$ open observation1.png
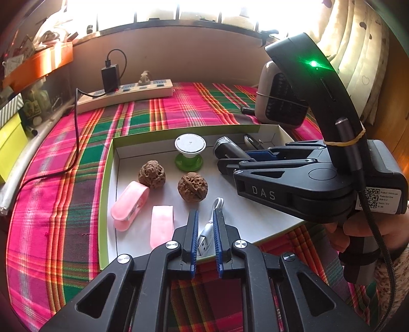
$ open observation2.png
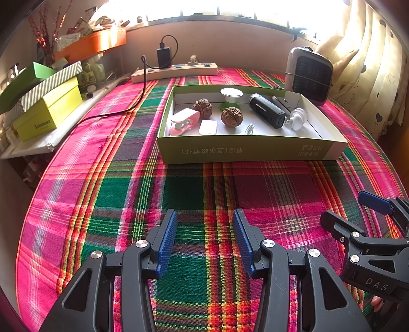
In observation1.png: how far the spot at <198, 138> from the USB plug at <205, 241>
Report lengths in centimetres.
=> Best guess: 11.2 cm.
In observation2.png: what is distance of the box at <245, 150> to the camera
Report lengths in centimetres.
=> 15.0 cm, roughly.
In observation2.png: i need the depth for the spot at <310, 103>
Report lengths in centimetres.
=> The spot at <310, 103> sits about 20.9 cm away.
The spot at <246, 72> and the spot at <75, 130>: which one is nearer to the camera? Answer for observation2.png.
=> The spot at <75, 130> sits closer.
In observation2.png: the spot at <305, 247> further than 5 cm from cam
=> Yes.
